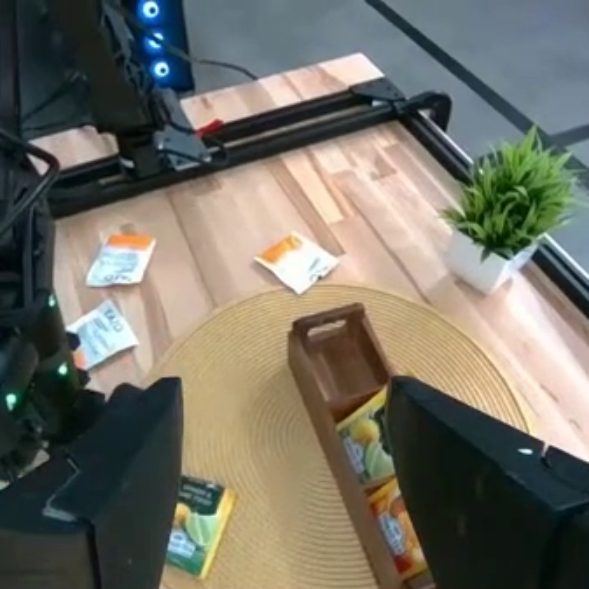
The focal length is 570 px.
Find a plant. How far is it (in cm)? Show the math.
Position in the image: (518, 194)
Opposite edges: (487, 157), (541, 235)
Apparent size = √((541 − 487)² + (235 − 157)²) = 95 px
Actual size ≈ 8.9 cm
Distance = focal length × actual size / apparent size = 570 × 8.9 / 95 = 53.4 cm
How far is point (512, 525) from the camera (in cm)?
7.1
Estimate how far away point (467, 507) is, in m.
0.082
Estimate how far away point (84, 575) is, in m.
0.056
